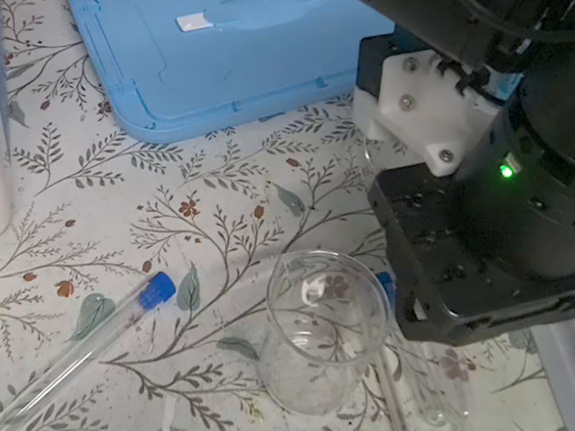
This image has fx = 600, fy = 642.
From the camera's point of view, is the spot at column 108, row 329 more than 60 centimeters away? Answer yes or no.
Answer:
No.
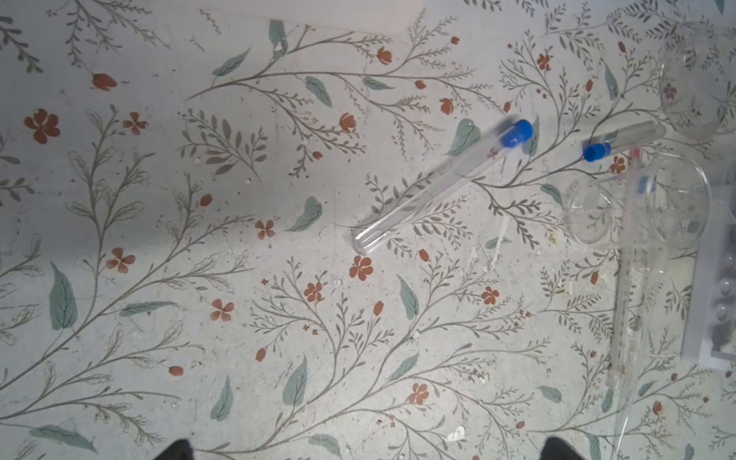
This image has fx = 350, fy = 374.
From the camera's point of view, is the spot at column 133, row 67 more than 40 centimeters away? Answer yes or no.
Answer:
No.
